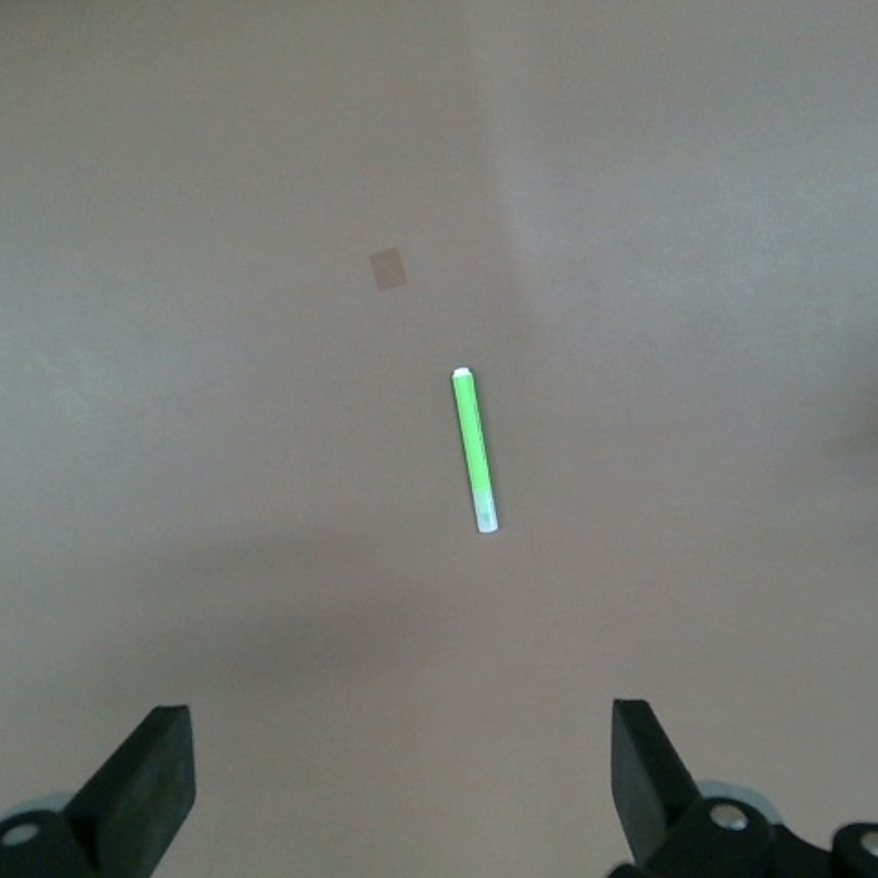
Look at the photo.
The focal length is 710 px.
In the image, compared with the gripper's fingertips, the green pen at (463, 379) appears higher.
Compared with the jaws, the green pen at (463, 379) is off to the right.
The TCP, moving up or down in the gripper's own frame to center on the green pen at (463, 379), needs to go 3 in up.
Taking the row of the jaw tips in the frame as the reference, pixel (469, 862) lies below it.
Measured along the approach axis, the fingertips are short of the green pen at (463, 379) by 16 in.
